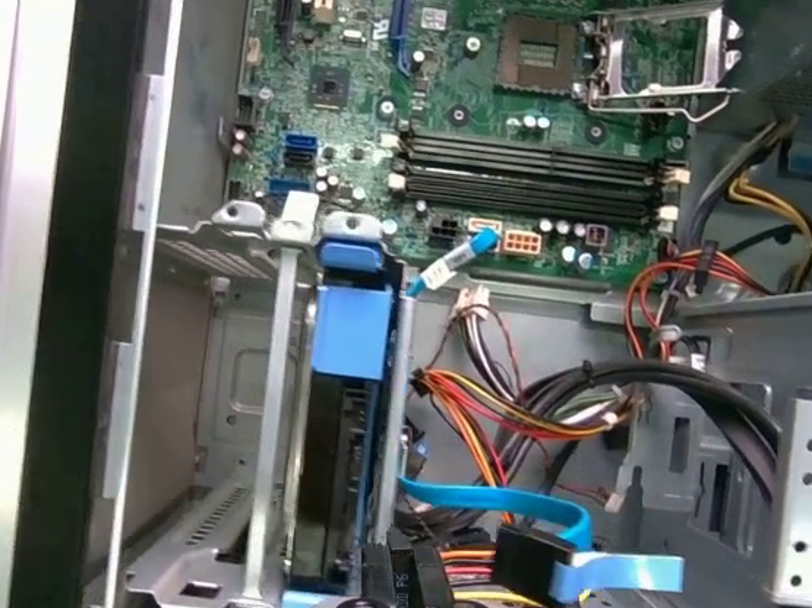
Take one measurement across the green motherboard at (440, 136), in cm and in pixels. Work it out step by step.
Actual span ≈ 24.2 cm
Endpoints: (236, 136), (685, 136)
Span in pixels = 685 − 236 = 449 px
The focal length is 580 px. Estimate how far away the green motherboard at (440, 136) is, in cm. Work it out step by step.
Distance from the camera = focal length × actual span / span in pixels = 580 × 24.2 / 449 = 31.3 cm
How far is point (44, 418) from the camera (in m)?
0.16
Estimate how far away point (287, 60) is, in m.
0.30
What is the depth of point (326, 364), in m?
0.17
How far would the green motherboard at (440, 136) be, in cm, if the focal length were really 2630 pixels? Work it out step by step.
Distance from the camera = focal length × actual span / span in pixels = 2630 × 24.2 / 449 = 141.8 cm
